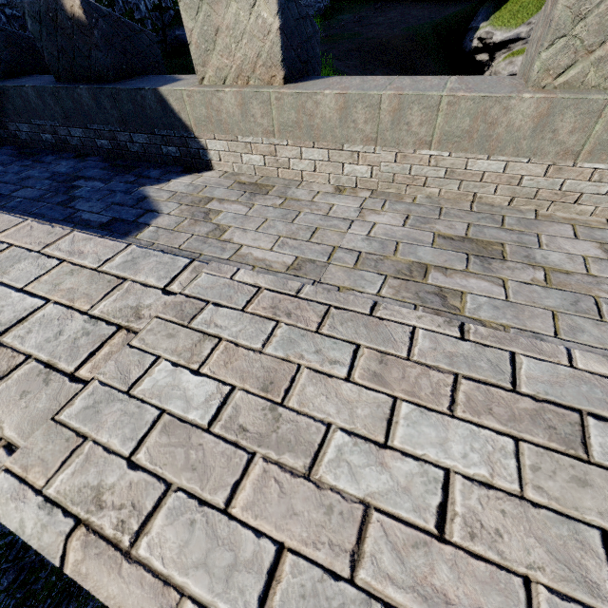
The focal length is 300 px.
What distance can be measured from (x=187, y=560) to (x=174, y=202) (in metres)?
4.13

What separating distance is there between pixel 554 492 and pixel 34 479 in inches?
45.8

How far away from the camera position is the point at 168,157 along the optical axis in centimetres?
493

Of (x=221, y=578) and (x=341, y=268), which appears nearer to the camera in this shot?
(x=221, y=578)

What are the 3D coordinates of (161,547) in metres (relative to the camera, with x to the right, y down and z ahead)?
(-0.29, 0.49, 0.61)

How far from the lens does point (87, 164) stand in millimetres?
5227

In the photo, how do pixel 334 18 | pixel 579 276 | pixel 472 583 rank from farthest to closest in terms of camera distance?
pixel 334 18 → pixel 579 276 → pixel 472 583

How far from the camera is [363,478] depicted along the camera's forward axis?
68 cm

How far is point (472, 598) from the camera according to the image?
1.75ft

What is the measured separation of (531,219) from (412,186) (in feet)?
4.29

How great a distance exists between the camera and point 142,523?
0.64 m

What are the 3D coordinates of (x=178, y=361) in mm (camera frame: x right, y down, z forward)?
(-386, 176, 933)

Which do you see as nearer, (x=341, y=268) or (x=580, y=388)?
(x=580, y=388)

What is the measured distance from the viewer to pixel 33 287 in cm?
124

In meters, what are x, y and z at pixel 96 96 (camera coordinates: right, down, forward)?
(-3.20, -3.20, 4.68)

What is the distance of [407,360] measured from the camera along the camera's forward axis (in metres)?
0.89

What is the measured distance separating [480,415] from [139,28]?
7.00 metres

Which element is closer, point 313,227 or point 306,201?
point 313,227

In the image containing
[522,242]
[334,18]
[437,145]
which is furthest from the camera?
[334,18]

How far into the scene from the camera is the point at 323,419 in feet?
2.55

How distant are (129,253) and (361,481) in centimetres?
132

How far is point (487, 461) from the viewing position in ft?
2.26

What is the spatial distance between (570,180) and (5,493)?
14.6ft
